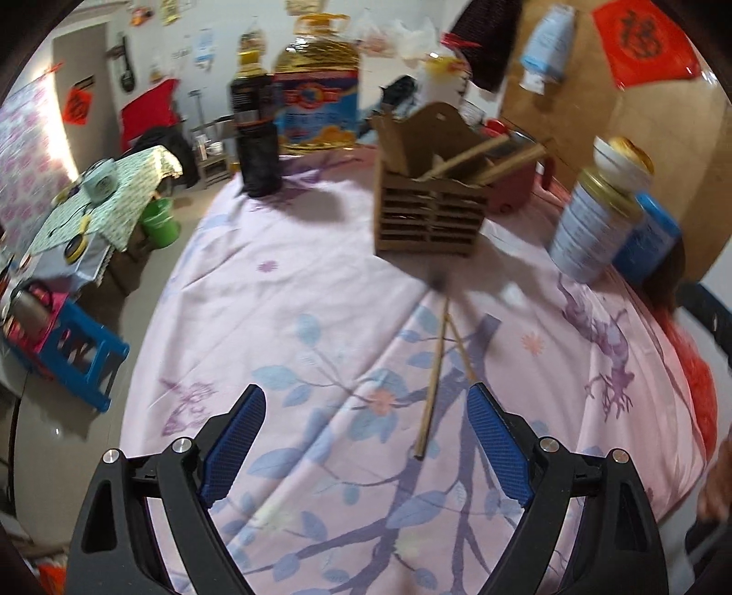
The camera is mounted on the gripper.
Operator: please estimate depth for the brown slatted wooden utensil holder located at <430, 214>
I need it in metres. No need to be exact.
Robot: About 0.33 metres.
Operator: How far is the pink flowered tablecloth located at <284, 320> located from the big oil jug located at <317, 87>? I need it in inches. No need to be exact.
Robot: Straight line: 16 inches.
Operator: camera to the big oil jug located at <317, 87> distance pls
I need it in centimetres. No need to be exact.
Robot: Somewhere near 37 centimetres.
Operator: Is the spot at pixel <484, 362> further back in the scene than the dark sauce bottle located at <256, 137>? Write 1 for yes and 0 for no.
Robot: 0
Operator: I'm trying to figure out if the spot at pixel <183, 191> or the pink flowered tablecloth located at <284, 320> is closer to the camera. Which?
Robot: the pink flowered tablecloth located at <284, 320>
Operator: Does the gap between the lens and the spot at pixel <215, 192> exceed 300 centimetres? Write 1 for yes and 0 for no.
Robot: 0
